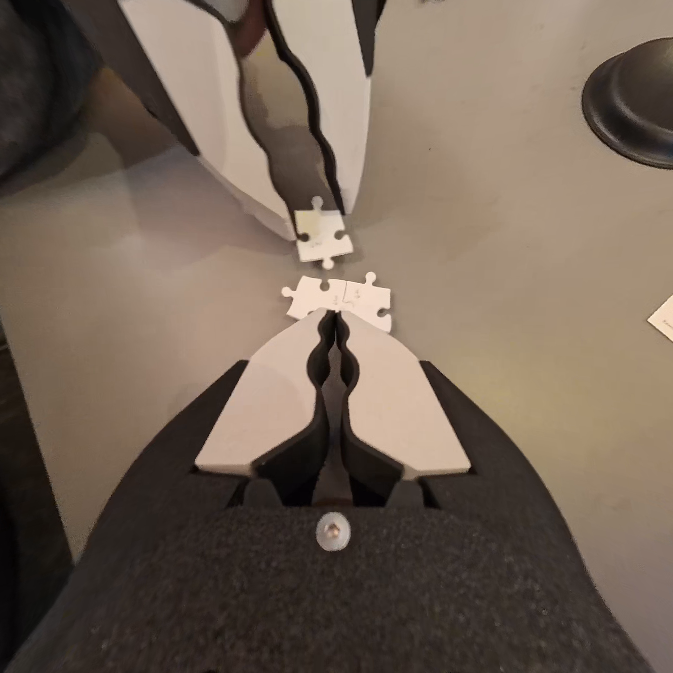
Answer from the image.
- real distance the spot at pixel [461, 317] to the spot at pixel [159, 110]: 16 centimetres
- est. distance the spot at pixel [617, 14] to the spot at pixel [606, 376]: 25 centimetres
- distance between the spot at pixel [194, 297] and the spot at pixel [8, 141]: 15 centimetres
